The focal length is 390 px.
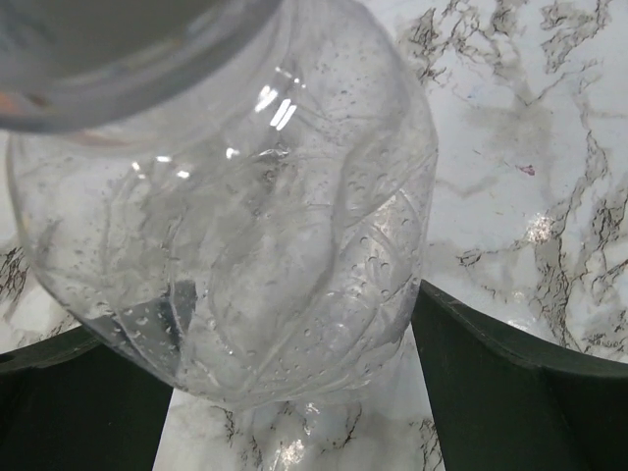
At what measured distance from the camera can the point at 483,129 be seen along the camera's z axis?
9.56 inches

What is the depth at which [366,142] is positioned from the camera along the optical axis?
9.74 inches

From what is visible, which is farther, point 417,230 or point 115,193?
point 115,193

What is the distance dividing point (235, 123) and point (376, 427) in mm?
209

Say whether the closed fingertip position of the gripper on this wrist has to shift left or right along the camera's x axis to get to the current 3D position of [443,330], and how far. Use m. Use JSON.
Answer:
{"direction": "right", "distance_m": 0.043}

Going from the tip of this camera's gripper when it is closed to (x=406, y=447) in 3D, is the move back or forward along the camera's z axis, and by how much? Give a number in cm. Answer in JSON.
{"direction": "forward", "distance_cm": 2.9}

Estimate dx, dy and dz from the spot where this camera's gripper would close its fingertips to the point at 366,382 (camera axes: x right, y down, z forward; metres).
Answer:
(0.031, 0.052, 0.043)

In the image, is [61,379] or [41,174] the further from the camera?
[41,174]

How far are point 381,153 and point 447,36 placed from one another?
4.50 inches

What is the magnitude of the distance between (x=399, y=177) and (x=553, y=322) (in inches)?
4.49

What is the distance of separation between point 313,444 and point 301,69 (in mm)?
243

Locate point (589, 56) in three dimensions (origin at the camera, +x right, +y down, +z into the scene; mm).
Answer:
(183, -124, 256)

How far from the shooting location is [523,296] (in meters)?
0.20

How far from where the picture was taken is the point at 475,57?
0.876ft

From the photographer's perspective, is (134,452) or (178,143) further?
(178,143)

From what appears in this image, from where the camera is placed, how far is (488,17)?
28.1 cm

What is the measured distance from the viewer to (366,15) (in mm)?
297

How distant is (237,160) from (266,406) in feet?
0.50

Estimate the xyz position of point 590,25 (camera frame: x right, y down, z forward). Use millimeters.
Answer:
(192, -151, 267)

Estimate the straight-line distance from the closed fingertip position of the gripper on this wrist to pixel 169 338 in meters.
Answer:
0.05

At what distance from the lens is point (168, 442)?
0.628ft

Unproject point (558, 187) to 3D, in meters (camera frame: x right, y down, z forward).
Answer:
(0.141, -0.030, 0.221)

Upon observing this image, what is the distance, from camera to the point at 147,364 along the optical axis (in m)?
0.11

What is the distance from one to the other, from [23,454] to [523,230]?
0.23m

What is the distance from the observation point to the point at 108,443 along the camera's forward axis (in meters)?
0.09

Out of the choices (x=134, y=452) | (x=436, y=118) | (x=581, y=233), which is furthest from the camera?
(x=436, y=118)

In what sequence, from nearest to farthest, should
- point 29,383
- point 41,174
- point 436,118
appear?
point 29,383 → point 436,118 → point 41,174
